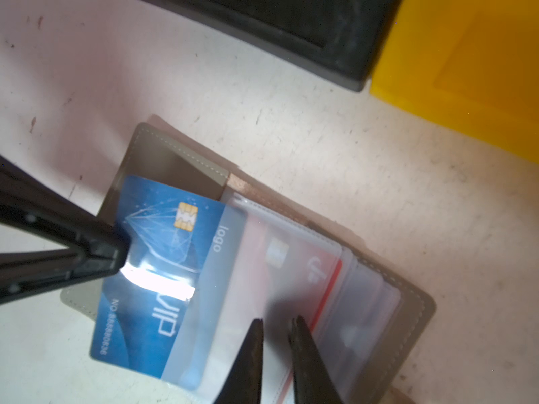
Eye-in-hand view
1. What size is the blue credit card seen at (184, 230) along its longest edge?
87 mm
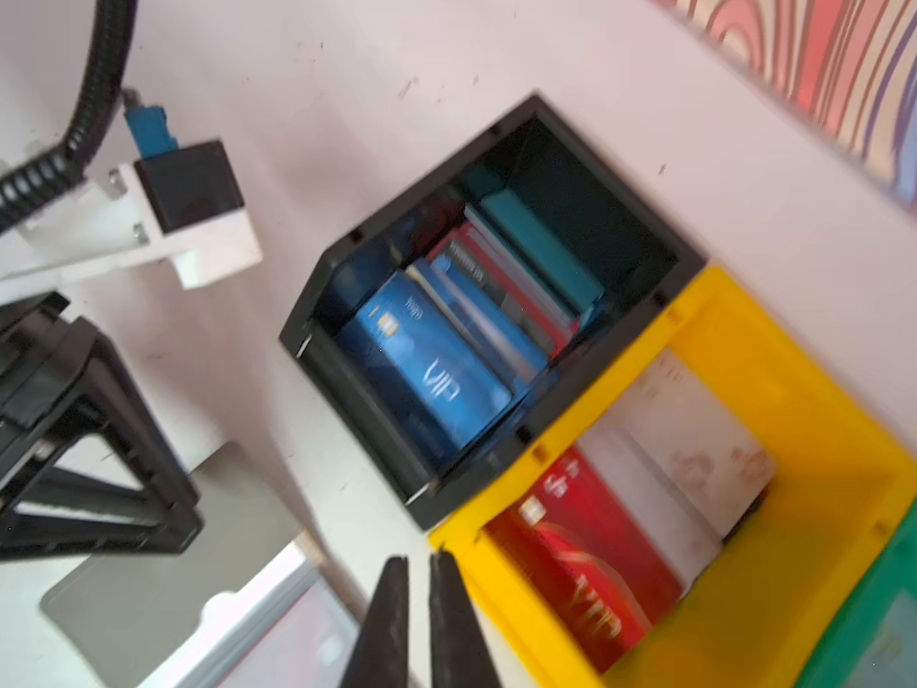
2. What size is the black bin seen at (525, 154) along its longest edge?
183 mm
